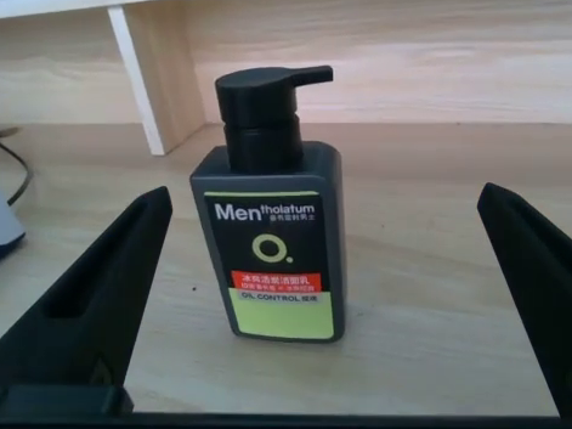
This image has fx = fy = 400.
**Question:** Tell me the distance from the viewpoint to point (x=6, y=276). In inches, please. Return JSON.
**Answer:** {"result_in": 13.4}

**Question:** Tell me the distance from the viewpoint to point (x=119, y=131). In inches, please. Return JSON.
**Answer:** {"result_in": 22.7}

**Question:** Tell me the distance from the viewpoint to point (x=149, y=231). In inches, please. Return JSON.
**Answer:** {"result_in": 4.2}

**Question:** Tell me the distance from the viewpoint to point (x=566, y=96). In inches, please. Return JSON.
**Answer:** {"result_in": 15.2}

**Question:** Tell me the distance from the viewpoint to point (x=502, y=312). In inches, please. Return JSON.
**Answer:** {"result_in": 9.1}

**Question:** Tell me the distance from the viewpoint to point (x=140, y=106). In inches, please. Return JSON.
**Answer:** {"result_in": 18.2}

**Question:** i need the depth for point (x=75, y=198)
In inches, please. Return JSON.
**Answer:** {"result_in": 17.2}

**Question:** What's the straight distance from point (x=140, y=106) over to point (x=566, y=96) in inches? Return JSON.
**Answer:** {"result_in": 18.0}

